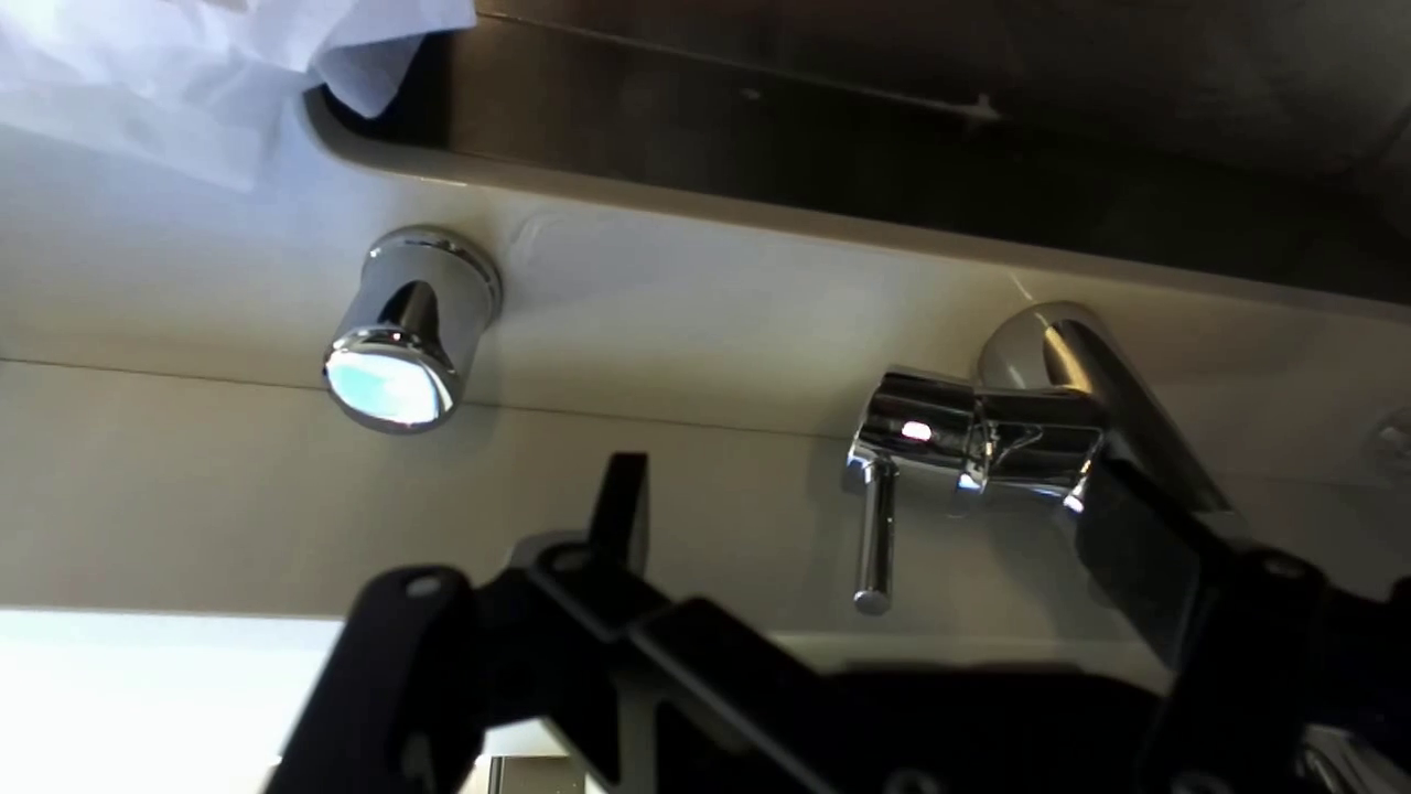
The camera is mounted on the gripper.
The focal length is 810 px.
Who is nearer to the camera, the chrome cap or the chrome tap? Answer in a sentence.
Out of the chrome cap and the chrome tap, closest to the camera is the chrome cap.
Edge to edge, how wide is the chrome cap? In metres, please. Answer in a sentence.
Edge to edge, the chrome cap spans 0.040 metres.
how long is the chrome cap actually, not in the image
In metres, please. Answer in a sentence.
The maximum extent of the chrome cap is roughly 0.071 metres.
